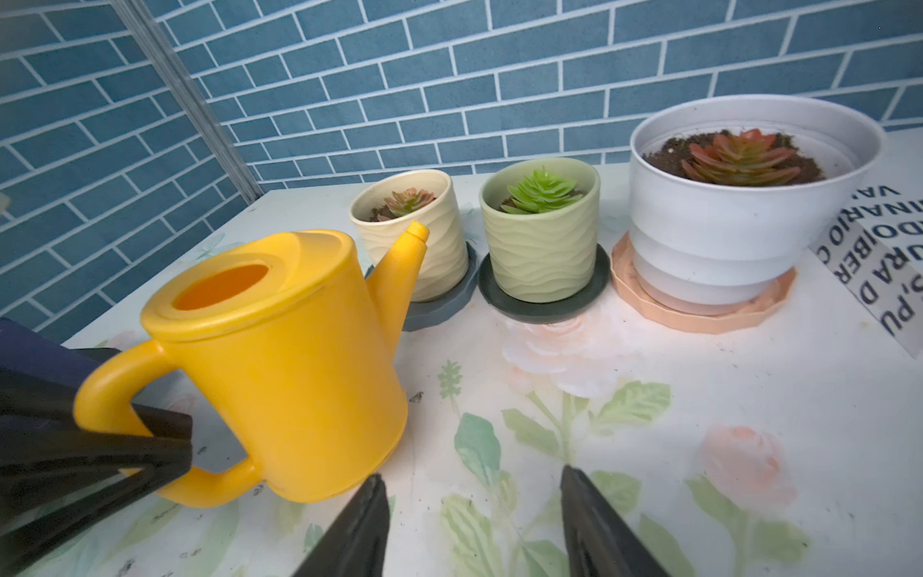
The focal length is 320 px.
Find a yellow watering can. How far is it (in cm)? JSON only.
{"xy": [280, 331], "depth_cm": 13.7}
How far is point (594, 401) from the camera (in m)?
0.244
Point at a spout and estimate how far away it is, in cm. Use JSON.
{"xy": [392, 279], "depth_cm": 20.6}
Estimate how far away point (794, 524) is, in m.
0.173
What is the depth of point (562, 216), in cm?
25.1
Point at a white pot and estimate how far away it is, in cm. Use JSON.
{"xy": [716, 239], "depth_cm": 20.5}
